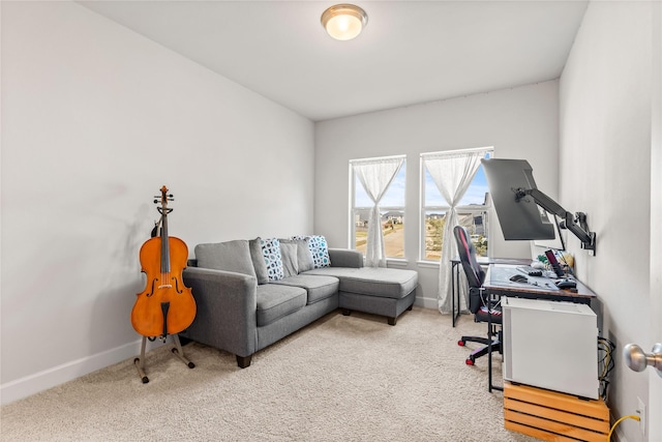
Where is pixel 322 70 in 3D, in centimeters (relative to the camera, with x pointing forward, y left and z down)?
(325, 9, -156)

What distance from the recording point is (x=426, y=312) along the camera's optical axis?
3.88m

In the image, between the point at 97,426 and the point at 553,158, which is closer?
the point at 97,426

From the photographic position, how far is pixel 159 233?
2658 millimetres

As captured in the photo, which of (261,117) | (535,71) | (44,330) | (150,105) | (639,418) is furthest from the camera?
(261,117)

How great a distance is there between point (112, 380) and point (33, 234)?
3.73ft

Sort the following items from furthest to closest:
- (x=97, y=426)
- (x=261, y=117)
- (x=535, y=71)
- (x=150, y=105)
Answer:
(x=261, y=117) → (x=535, y=71) → (x=150, y=105) → (x=97, y=426)

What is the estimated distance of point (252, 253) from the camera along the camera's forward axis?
334cm

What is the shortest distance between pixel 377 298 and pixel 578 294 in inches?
74.2

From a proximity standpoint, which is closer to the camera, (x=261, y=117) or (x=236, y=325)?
(x=236, y=325)

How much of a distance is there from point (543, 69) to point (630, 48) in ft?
6.57

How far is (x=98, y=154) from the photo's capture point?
2393mm

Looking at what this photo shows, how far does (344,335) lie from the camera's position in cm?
309

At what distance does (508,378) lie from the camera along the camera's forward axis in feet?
5.94

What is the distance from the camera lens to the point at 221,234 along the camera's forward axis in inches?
134

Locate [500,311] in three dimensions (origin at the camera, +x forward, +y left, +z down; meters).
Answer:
(2.53, -1.37, 0.73)

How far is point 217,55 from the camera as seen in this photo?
2977 millimetres

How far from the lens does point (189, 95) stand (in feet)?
10.1

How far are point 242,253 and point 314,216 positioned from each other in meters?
2.00

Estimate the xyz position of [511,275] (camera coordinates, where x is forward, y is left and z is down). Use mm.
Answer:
(2385, -1382, 420)

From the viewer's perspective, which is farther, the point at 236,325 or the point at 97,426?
the point at 236,325

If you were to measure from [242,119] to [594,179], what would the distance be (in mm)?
3349

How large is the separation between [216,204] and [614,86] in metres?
3.28
